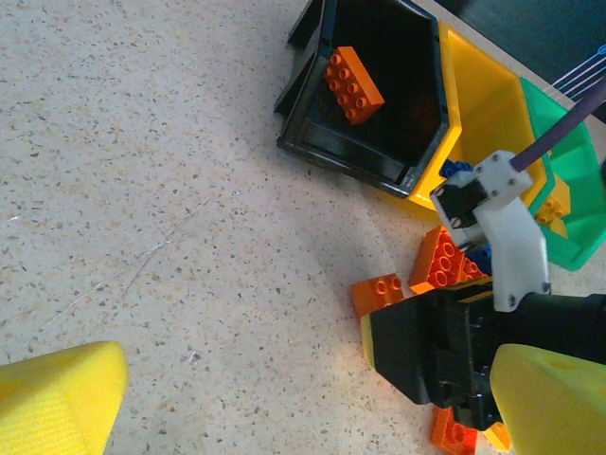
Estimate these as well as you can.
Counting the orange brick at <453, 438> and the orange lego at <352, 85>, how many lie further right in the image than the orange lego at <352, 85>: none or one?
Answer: one
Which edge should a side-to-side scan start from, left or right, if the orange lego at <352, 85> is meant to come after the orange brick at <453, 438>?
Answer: right
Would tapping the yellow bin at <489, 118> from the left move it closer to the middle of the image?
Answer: no
